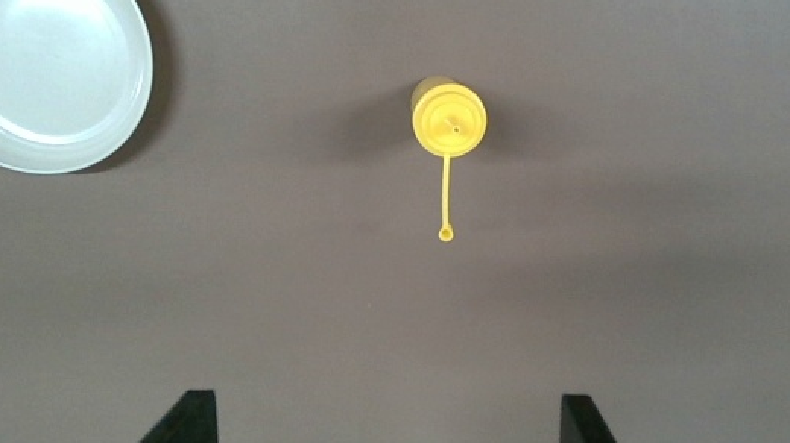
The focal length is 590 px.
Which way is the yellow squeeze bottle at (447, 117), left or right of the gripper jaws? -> Relative to the end effector, the yellow squeeze bottle at (447, 117) falls on the right.
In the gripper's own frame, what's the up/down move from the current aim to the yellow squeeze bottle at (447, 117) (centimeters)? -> The up/down move of the end effector in its own frame that lines it up with the yellow squeeze bottle at (447, 117) is 8.3 centimeters up.
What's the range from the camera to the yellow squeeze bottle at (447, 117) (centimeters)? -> The yellow squeeze bottle at (447, 117) sits 37.0 centimeters from the camera.
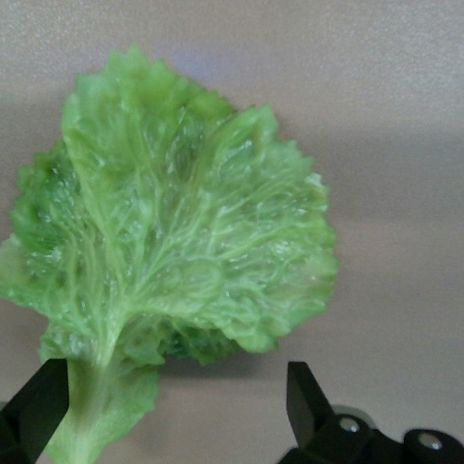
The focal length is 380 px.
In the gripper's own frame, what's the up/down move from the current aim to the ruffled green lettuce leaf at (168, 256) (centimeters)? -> The up/down move of the end effector in its own frame that lines it up with the ruffled green lettuce leaf at (168, 256) is 5.6 centimeters up.
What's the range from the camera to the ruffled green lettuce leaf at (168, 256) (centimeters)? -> The ruffled green lettuce leaf at (168, 256) sits 12.7 centimeters from the camera.
